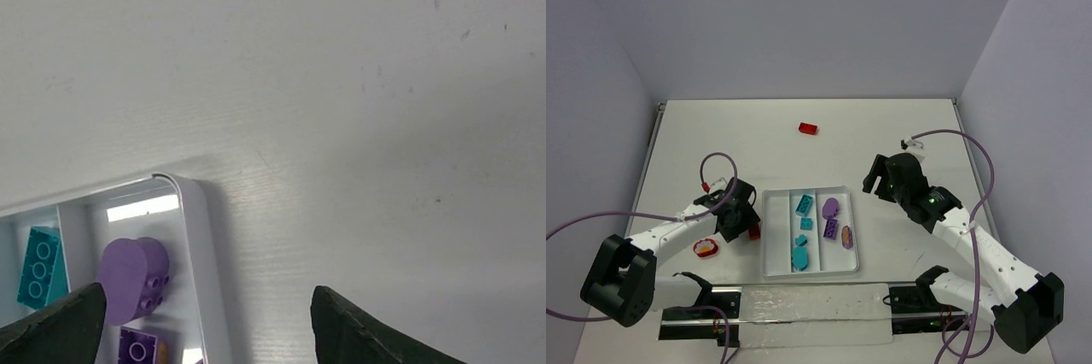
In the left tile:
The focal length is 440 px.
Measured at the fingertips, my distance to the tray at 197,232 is 15.1 centimeters.
